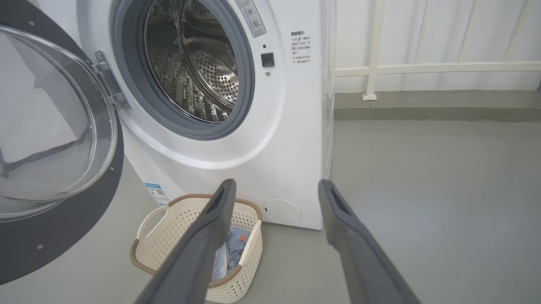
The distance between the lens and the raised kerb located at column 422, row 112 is 94 centimeters.
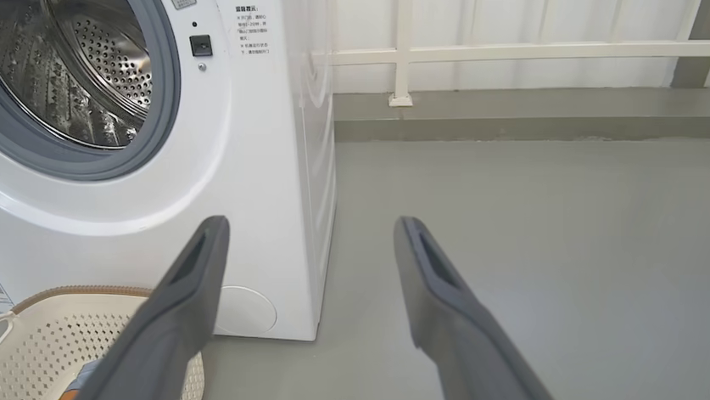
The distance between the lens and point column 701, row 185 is 98 centimeters.
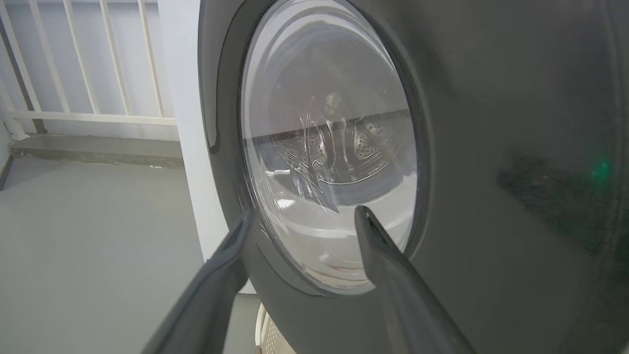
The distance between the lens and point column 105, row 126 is 131 centimeters.
